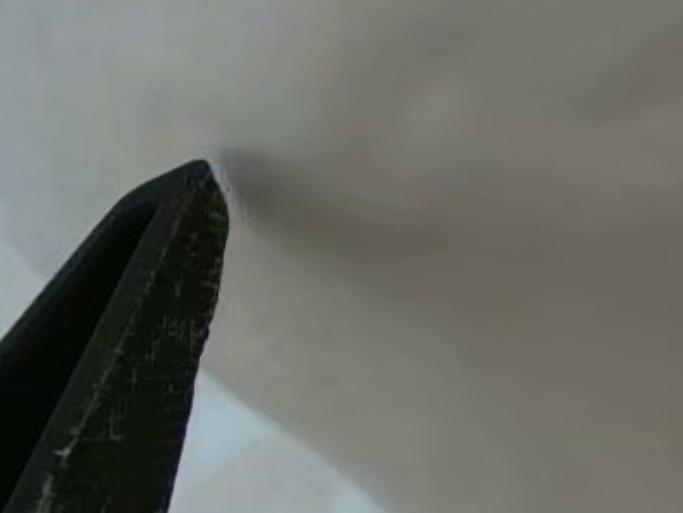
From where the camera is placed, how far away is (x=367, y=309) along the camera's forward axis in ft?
0.515

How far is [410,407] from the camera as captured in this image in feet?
0.541

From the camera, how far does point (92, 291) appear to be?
0.342 feet

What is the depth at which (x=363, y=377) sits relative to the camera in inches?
6.45

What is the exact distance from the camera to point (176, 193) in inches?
4.65

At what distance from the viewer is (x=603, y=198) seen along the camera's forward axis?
0.461 ft
